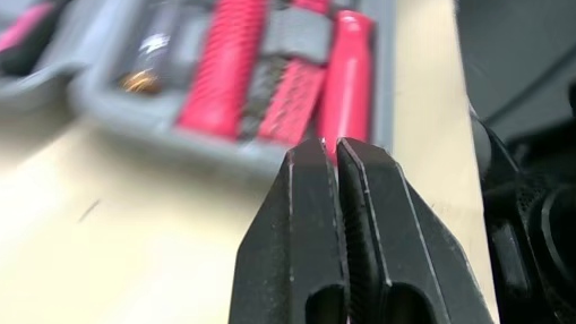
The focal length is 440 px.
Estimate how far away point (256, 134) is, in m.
0.175
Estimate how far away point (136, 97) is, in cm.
16.7
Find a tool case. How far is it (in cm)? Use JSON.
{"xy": [179, 116], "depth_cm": 16.7}
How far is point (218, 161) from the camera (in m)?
0.167
